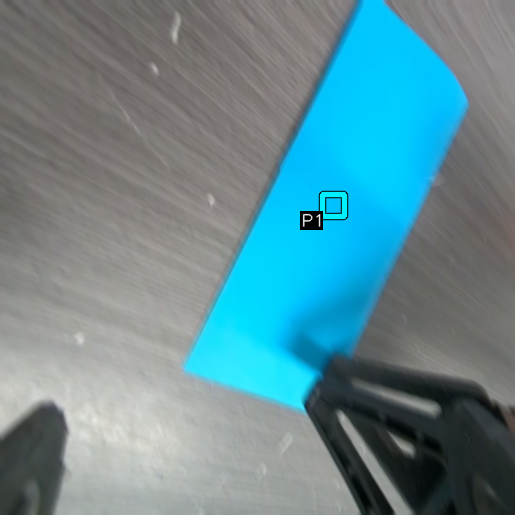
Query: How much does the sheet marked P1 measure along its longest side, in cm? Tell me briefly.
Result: The real-world length of the sheet marked P1 comes to approximately 21.0 cm.
